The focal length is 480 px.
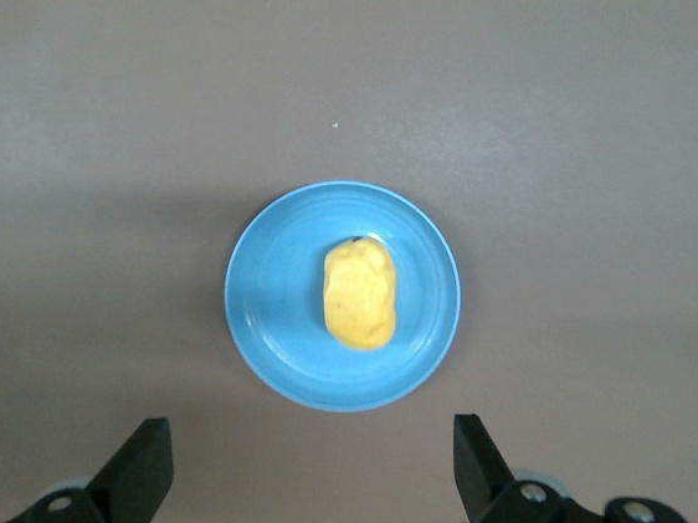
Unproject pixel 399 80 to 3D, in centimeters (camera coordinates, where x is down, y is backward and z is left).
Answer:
(-14.9, -39.2, -4.1)

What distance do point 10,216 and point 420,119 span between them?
37.2 cm

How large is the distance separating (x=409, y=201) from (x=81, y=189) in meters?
0.286

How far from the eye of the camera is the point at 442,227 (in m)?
0.411

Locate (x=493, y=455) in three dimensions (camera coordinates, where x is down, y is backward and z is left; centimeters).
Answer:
(5.0, -12.4, -3.7)

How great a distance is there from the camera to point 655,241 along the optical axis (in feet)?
1.326

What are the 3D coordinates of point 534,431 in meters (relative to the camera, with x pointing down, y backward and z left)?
(0.153, -0.435, -0.167)

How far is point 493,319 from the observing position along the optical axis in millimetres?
421

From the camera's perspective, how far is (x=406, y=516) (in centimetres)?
45.3

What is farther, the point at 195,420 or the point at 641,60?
the point at 195,420

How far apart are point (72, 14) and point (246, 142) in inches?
7.13

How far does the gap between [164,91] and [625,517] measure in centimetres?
41.9

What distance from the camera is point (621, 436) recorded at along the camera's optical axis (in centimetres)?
43.2

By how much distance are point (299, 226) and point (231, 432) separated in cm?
20.4

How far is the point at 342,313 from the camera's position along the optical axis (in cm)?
37.4

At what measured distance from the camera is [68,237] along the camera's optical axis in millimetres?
425

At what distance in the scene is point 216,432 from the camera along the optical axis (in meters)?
0.448

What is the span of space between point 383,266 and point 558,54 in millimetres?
224

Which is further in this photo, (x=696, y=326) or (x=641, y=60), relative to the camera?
(x=696, y=326)

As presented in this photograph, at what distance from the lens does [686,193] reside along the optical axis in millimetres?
397

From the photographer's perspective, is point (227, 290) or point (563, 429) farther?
point (563, 429)
